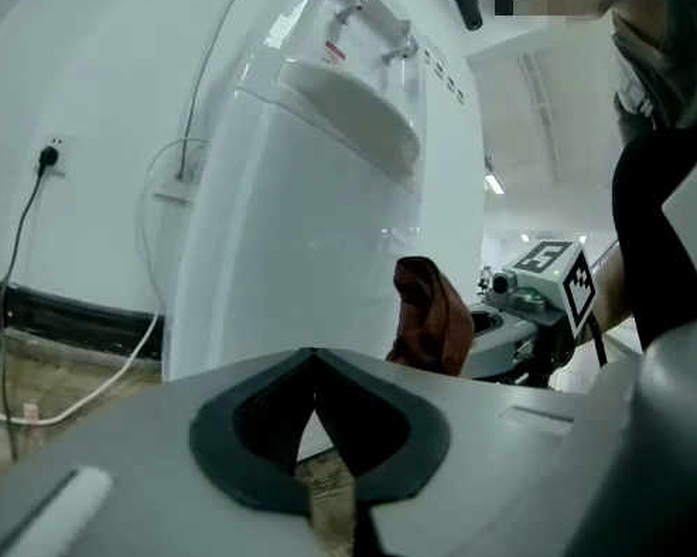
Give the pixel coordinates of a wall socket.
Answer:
[58,147]

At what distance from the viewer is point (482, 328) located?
0.205 m

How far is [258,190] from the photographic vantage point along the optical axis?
145mm

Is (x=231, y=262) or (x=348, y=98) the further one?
(x=348, y=98)

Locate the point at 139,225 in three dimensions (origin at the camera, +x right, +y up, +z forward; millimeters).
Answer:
(-397, 89, 284)

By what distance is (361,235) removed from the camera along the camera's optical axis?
0.769ft

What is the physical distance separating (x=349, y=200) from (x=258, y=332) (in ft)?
0.513

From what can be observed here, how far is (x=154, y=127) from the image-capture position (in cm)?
25.2

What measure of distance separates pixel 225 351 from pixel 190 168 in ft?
1.277

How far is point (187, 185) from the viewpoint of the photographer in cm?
32.5

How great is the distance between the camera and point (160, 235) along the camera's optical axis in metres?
0.315

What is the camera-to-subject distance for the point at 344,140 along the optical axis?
7.60 inches

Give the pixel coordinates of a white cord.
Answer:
(98,389)

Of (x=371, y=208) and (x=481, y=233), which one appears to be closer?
(x=371, y=208)

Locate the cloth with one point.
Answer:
(433, 311)

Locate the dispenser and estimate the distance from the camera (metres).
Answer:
(327, 215), 0.196 metres

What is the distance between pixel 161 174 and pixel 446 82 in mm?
1454

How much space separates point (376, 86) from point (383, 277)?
291 millimetres

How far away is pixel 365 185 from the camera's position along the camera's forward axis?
0.226m

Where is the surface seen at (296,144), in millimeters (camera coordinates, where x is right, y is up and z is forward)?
(-43, 115, 158)

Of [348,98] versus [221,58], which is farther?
[221,58]
